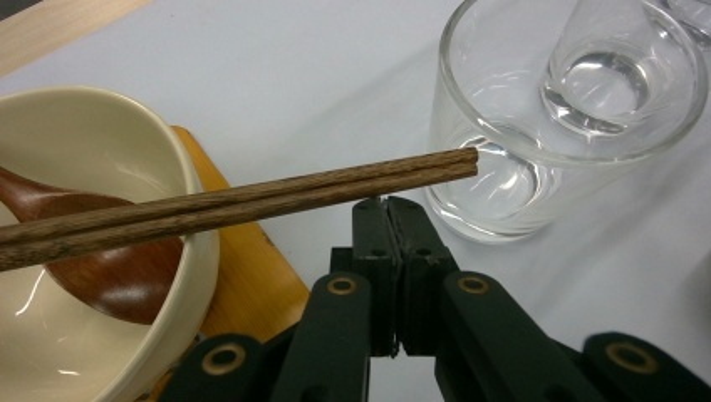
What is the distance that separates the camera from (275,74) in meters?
0.220

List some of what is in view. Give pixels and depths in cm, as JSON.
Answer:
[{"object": "orange coaster", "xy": [243, 277], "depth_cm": 16.6}, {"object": "brown spoon", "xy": [108, 268], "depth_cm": 13.7}]

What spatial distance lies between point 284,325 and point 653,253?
0.169 m

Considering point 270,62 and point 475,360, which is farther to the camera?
point 270,62

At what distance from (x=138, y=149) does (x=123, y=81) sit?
111 mm

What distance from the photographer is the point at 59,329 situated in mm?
155

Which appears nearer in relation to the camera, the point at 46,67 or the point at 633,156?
the point at 633,156

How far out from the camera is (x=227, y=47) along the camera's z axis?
0.760 feet

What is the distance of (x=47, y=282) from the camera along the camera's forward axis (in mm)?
160

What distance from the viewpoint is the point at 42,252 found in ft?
0.261

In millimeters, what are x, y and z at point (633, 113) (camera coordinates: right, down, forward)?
(141, -45, 182)

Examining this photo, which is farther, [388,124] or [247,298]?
[388,124]

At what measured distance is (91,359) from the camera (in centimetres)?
15.0

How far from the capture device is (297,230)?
0.584 ft

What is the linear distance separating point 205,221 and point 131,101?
0.067 meters

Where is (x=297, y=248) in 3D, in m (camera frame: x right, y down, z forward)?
(-0.027, 0.022, 0.174)

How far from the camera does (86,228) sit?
0.083 m

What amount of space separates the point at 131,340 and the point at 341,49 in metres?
0.190
